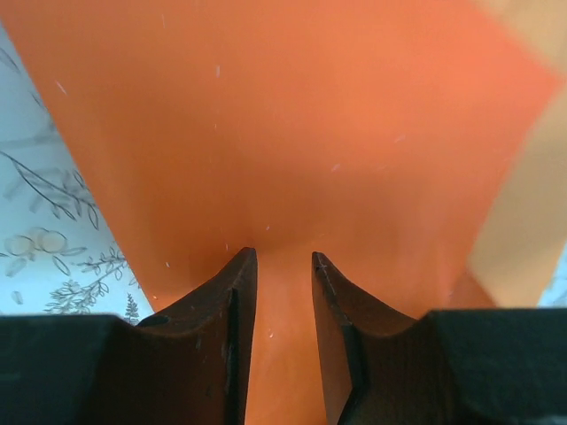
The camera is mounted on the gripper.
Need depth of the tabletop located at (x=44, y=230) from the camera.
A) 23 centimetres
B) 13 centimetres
B) 13 centimetres
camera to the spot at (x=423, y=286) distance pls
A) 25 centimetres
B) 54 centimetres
A) 25 centimetres
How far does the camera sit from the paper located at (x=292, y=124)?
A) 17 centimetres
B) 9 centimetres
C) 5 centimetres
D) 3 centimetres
A) 17 centimetres
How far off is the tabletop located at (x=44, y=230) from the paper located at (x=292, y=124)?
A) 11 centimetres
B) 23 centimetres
A) 11 centimetres
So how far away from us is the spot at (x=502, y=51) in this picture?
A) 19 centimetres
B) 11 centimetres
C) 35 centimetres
A) 19 centimetres
